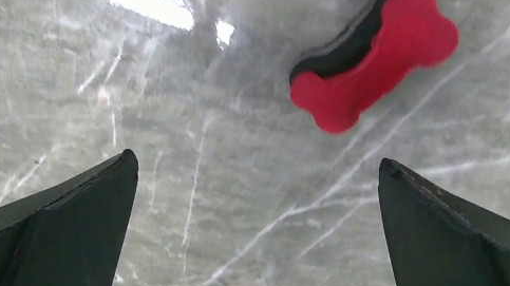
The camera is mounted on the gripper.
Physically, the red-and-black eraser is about 7 centimeters in length.
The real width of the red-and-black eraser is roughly 4 centimeters.
